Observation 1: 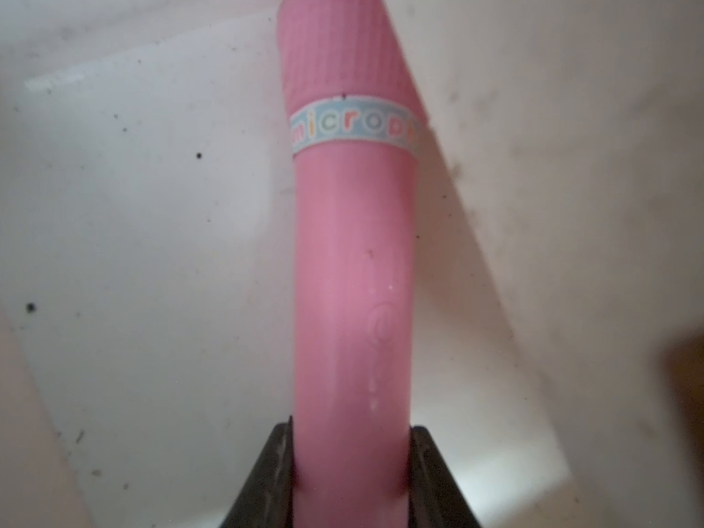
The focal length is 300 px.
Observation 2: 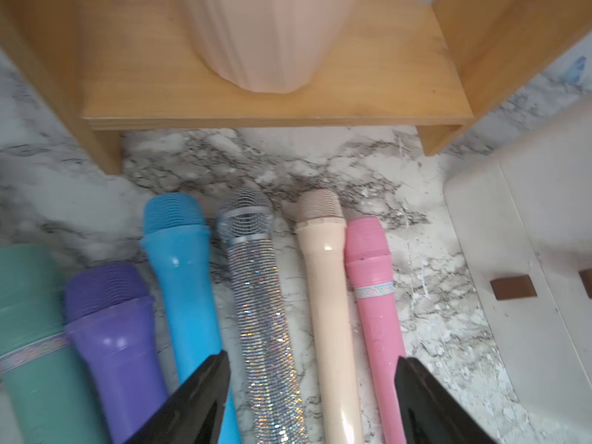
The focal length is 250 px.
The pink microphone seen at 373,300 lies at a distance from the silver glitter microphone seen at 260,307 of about 0.102m.
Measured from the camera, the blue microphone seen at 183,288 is 0.191m away.
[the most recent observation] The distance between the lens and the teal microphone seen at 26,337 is 0.158m.
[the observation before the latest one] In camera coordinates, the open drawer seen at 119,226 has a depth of 0.103m.
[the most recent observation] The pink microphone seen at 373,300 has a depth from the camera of 0.221m.
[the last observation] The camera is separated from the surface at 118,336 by 0.166m.
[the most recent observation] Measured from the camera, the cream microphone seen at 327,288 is 0.216m away.
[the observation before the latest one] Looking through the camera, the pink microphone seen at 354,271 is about 0.074m away.
